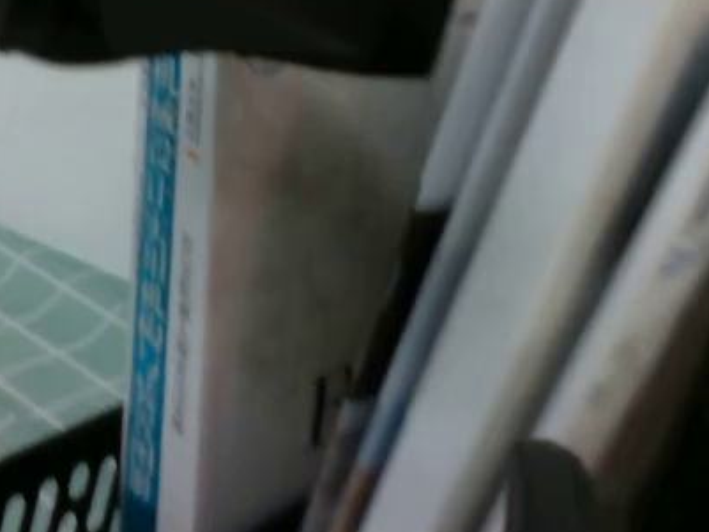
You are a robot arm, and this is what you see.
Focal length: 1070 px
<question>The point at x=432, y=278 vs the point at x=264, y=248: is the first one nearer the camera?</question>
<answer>Yes</answer>
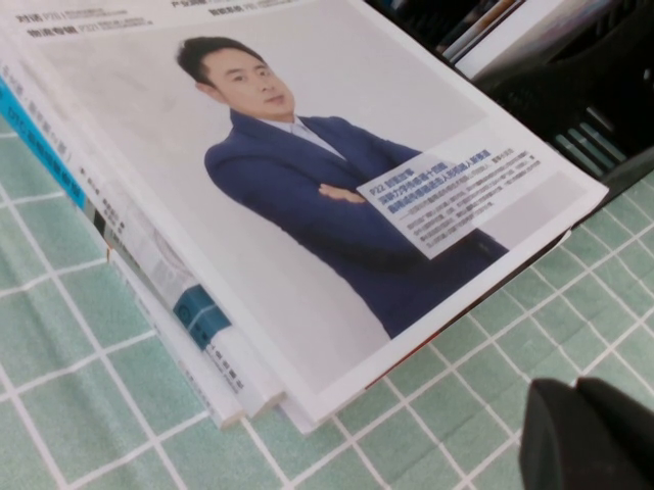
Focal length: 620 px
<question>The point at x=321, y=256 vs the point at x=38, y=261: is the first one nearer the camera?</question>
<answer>Yes</answer>
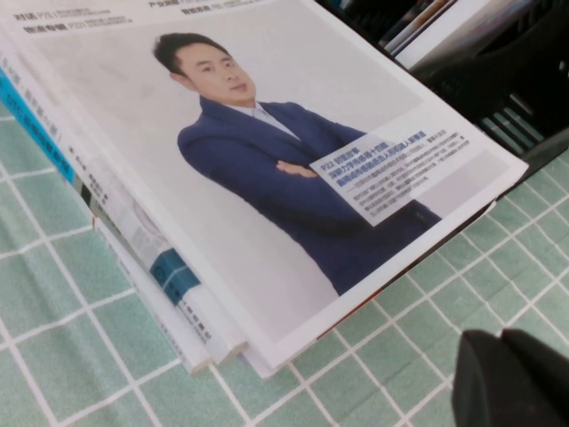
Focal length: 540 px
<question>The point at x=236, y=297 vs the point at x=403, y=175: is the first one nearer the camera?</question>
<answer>Yes</answer>
